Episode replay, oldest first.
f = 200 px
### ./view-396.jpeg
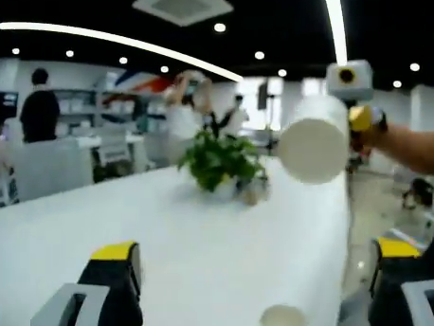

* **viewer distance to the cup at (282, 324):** 7.9 inches
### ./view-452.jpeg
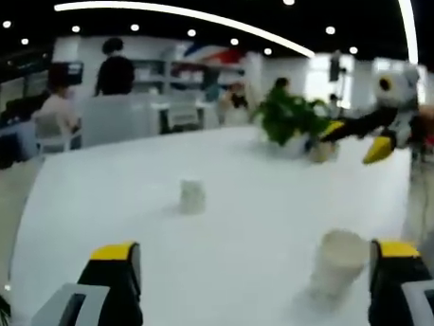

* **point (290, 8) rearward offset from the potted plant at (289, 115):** 95.4 inches
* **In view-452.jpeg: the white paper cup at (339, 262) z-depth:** 7.0 inches
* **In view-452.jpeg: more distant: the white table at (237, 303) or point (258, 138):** Point (258, 138)
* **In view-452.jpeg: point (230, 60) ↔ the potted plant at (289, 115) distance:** 233.0 inches
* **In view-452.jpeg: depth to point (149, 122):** 44.8 inches
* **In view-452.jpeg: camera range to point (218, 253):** 13.4 inches
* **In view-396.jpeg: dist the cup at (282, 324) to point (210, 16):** 112.5 inches
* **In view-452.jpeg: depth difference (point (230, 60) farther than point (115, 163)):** 199.7 inches
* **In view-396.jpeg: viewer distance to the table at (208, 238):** 24.2 inches
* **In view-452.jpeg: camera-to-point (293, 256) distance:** 12.8 inches
